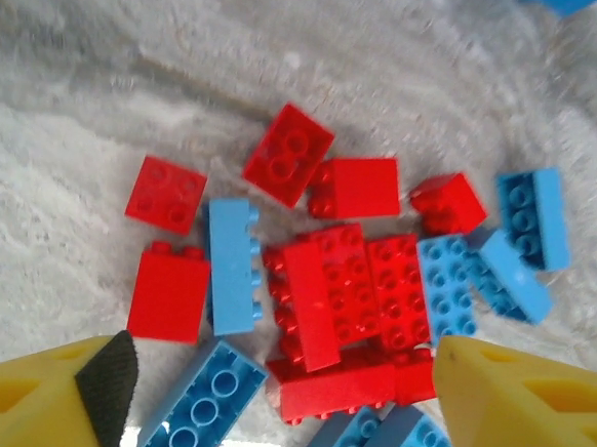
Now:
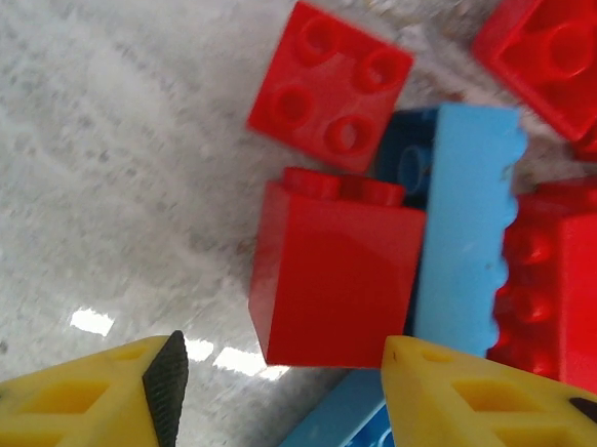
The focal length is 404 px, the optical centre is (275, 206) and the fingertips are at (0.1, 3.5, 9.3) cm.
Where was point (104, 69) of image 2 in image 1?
[46, 190]
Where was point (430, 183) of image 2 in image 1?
[210, 237]
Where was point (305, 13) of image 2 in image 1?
[150, 161]
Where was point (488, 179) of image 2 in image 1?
[237, 232]
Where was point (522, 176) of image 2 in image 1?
[288, 230]
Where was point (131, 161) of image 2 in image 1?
[62, 238]
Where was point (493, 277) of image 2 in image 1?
[250, 280]
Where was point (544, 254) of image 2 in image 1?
[281, 267]
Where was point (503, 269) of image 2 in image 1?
[255, 275]
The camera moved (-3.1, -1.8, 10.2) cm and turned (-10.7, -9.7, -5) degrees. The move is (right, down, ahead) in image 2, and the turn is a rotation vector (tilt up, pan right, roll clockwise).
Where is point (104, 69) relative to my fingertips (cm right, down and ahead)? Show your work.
In image 1: (46, 190)
Lens distortion: small
Corrected for the turn = (46, 190) rotated by (10.7, 9.7, 5) degrees = (130, 101)
Parallax in y = 101 - 69 = 32 px
Pixels from centre = 101 - 206 = -105 px
Depth = (focal length * move down - pixels from centre * move ahead) / parallax = (404 * (-1.8) - (-105) * 10.2) / 32 = (-727.2 - (-1071)) / 32 = 343.8 / 32 = 10.7 cm
Right of the camera = (x - centre x) * depth / focal length = (104 - 275) * 10.7 / 404 = -4.5 cm
Down from the camera = (y - centre y) * depth / focal length = (69 - 206) * 10.7 / 404 = -3.6 cm
Offset = (right, down, depth) - fingertips = (-4.5, -3.6, 10.7) - (0.1, 3.5, 9.3) = (-4.6, -7.1, 1.4) cm
Would closing now pinch that exact spot? no
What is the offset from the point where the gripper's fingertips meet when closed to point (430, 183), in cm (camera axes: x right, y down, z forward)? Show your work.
In image 1: (210, 237)
Lens distortion: small
Corrected for the turn = (210, 237) rotated by (10.7, 9.7, 5) degrees = (280, 159)
Parallax in x = 280 - 430 = -150 px
Pixels from centre = 280 - 275 = 5 px
Depth = (focal length * move right - pixels from centre * move ahead) / parallax = (404 * (-3.1) - 5 * 10.2) / (-150) = (-1252.4 - 51) / (-150) = -1303.4 / (-150) = 8.7 cm
Right of the camera = (x - centre x) * depth / focal length = (430 - 275) * 8.7 / 404 = 3.3 cm
Down from the camera = (y - centre y) * depth / focal length = (183 - 206) * 8.7 / 404 = -0.5 cm
Offset = (right, down, depth) - fingertips = (3.3, -0.5, 8.7) - (0.1, 3.5, 9.3) = (3.2, -4.0, -0.6) cm
Would closing now pinch that exact spot? no
